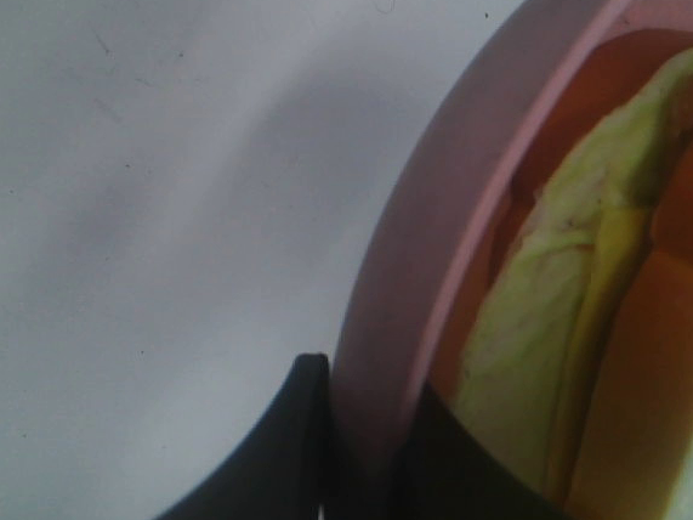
Q1. The spot at pixel x=271, y=507 or the spot at pixel x=448, y=51, which one's closer? Reply in plain English.
A1. The spot at pixel x=271, y=507 sits closer.

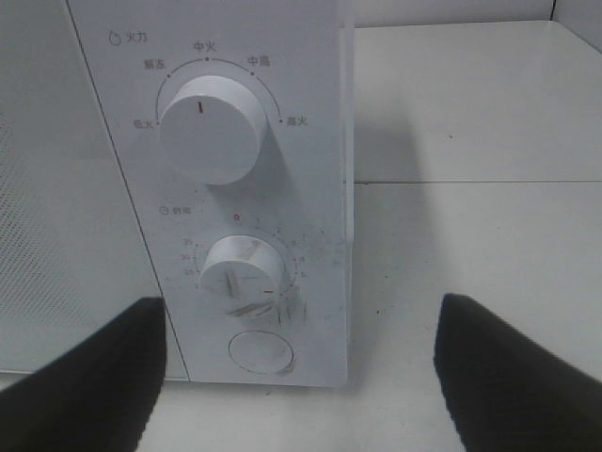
Q2. The spot at pixel x=367, y=63 or the spot at pixel x=219, y=199, which one's closer? Reply in plain English.
A2. The spot at pixel x=219, y=199 sits closer.

